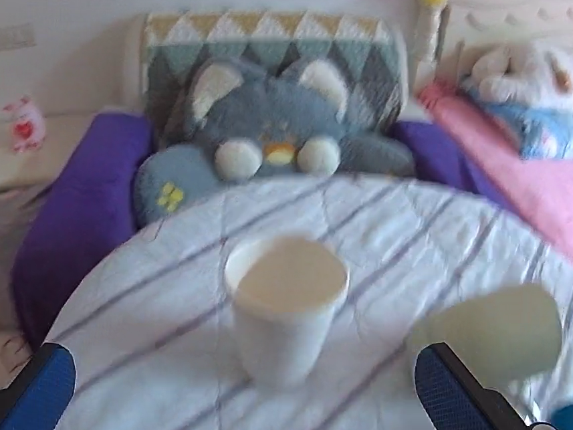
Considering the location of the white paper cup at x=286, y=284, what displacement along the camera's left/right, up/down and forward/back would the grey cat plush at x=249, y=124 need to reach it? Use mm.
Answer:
right 11, then down 264, then back 641
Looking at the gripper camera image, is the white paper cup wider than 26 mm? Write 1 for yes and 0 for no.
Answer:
1
